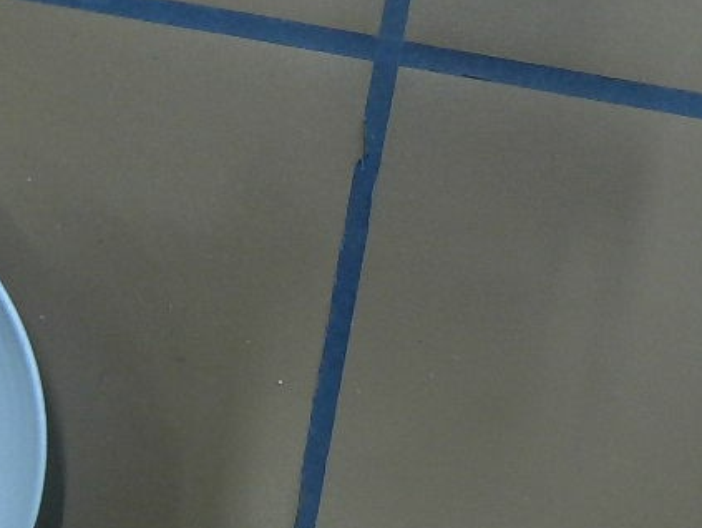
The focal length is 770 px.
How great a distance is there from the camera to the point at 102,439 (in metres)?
0.313

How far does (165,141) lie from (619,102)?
185mm

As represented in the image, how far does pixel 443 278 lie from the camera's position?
1.034 feet

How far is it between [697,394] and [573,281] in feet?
0.231

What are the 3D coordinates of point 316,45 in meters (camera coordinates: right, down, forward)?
(-0.014, -0.088, 0.316)

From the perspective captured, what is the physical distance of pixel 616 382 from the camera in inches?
12.43

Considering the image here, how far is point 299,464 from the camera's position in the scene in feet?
1.028

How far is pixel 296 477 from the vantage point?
0.313 metres

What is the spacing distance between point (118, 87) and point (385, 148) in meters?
0.111

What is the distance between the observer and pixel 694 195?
0.317 meters

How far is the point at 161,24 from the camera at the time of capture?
0.315 meters

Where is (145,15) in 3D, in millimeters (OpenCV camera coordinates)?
(-83, -99, 315)

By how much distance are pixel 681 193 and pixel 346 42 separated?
150 mm

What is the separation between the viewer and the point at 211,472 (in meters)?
0.313

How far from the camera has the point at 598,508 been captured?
12.39 inches

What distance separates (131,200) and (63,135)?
3.8cm

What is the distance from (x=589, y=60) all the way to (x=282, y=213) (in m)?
0.139

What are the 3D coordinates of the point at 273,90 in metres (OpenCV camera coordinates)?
(-0.032, -0.070, 0.315)
